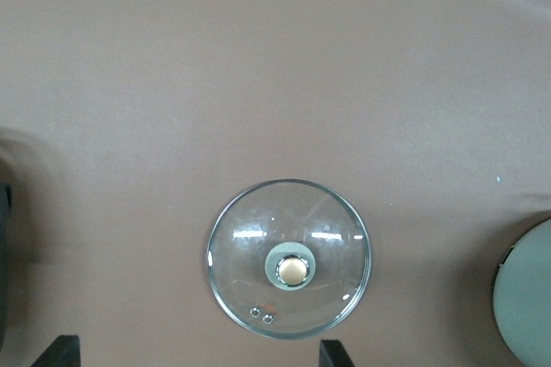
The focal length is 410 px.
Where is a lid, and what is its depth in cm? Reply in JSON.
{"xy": [288, 259], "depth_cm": 54.4}
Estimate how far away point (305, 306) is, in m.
0.61
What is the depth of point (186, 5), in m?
0.58
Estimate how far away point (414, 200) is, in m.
0.59
